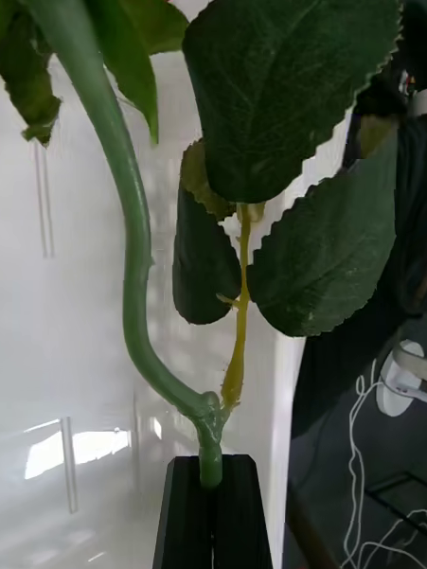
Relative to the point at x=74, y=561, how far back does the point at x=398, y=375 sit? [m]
By about 1.876 metres.

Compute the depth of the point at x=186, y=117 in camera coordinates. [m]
Roughly 0.243 metres from the viewpoint.

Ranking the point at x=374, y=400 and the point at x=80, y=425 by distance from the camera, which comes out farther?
the point at x=374, y=400

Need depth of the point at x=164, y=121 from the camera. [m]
Close to 0.236 metres.

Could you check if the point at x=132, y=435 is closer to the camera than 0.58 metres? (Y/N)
Y

